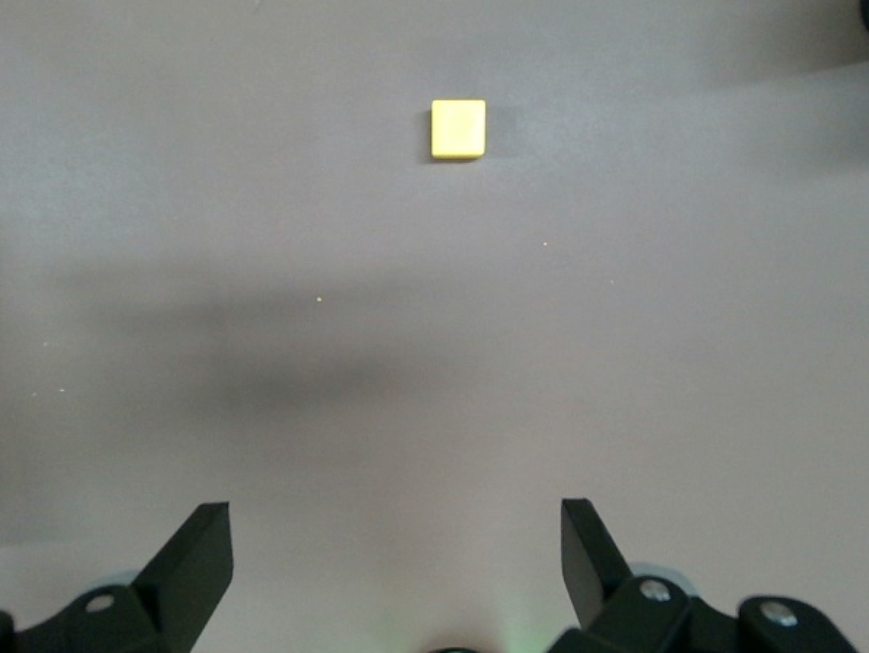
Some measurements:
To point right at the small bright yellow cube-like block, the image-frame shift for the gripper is up.
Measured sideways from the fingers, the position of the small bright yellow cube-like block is 4 cm right.
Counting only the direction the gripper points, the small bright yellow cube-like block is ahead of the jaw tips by 38 cm.
